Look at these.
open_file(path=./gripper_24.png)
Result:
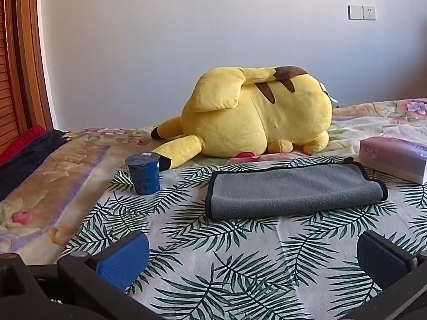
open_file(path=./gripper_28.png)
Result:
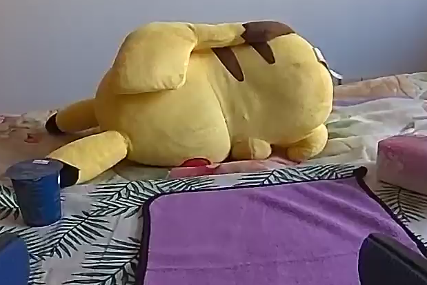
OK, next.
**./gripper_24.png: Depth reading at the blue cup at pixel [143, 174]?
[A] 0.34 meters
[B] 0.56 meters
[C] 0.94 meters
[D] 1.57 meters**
B

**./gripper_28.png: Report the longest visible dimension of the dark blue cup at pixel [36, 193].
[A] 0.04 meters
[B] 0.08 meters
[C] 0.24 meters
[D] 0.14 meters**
B

